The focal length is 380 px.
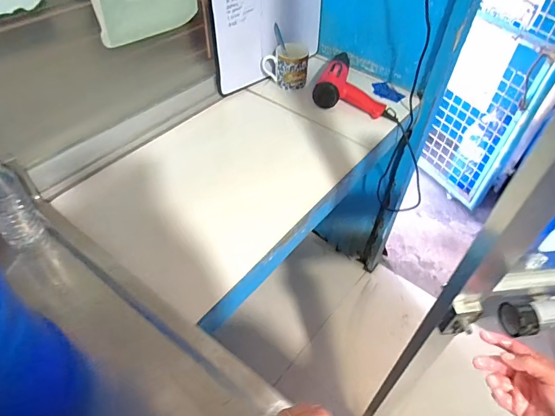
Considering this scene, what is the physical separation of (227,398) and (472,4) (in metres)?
0.95

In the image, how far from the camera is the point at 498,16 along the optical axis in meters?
1.47

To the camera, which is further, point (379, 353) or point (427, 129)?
point (379, 353)

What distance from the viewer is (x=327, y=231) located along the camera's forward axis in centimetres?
172.4

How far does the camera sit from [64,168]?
2.617 ft

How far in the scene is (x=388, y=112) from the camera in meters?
0.99

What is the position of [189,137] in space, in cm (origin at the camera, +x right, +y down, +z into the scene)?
(-21.2, -17.1, 93.6)

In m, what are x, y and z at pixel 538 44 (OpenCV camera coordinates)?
(0.930, -0.583, 1.330)

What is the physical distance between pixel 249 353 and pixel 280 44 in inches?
41.27

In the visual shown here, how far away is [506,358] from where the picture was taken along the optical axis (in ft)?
1.45

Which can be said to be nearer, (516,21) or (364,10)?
(364,10)

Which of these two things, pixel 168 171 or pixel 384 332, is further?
pixel 384 332

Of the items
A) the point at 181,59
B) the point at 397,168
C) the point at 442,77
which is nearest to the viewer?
the point at 442,77

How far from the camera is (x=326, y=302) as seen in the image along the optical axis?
1546 mm

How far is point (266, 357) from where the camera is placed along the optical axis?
1.41 meters

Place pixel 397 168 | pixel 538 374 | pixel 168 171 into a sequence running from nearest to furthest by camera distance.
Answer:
pixel 538 374
pixel 168 171
pixel 397 168

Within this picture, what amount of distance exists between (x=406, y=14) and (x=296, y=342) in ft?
3.74

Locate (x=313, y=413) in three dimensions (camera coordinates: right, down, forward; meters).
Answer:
(0.031, 0.175, 0.325)

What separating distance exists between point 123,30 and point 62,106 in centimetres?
28.4

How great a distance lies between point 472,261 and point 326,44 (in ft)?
3.08

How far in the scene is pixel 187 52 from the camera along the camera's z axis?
110.2 centimetres

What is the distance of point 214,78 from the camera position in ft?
3.31

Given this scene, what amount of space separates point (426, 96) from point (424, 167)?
102.5 cm
